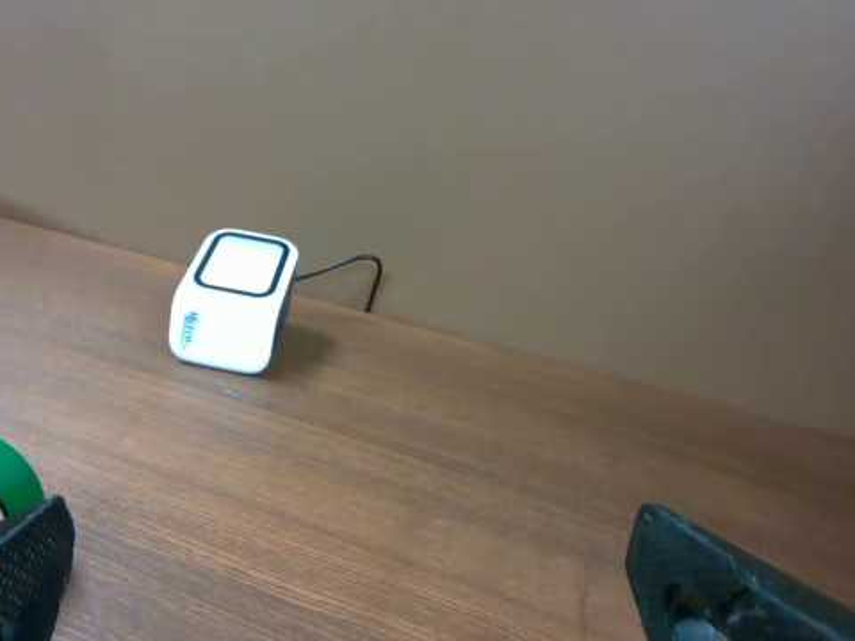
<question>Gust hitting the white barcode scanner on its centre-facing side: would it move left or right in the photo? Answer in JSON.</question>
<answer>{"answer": "left"}</answer>
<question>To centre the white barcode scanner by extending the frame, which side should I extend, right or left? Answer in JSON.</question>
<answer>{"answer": "left"}</answer>
